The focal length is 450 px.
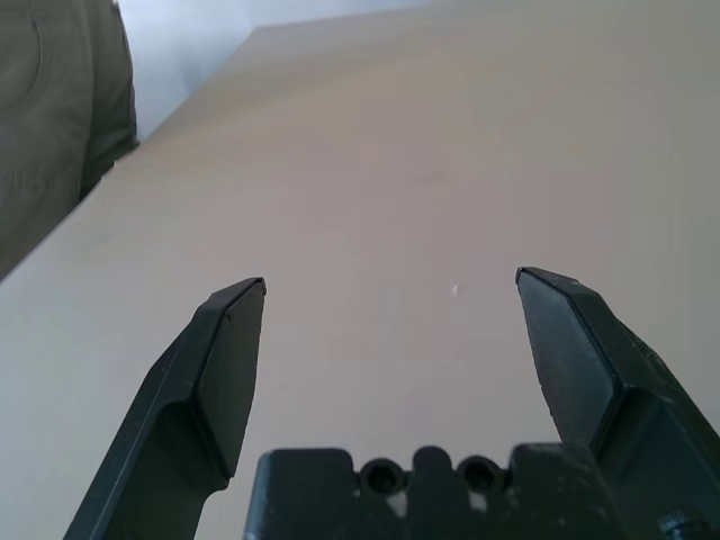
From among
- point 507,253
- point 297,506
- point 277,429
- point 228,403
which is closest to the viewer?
point 297,506

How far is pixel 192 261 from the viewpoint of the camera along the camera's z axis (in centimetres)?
29.9

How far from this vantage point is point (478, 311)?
229 millimetres

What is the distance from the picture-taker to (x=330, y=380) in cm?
20.5

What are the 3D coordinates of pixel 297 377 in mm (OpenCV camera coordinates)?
(-30, 49, 209)

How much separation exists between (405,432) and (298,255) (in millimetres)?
144

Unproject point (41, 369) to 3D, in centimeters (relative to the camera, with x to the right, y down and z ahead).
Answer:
(-17.1, 5.2, 23.6)

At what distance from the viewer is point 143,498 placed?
0.216ft

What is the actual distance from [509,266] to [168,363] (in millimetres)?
210

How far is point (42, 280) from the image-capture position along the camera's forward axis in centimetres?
30.5

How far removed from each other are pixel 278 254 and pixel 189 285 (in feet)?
0.191

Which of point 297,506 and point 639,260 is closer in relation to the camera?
point 297,506

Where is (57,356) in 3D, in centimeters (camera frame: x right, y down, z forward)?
(-16.6, 4.6, 24.2)

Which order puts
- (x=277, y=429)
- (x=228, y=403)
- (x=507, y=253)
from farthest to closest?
(x=507, y=253), (x=277, y=429), (x=228, y=403)

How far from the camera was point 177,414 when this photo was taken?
2.99 inches

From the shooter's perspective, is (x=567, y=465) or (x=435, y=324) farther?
(x=435, y=324)

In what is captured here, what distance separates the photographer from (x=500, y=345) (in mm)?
209

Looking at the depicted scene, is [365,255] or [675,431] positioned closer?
[675,431]

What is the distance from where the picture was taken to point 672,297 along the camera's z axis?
0.717 ft

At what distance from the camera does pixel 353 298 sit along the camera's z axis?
0.248 metres

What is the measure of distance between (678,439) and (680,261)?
21.5cm

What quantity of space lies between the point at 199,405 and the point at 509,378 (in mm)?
150

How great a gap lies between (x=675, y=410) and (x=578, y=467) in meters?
0.021
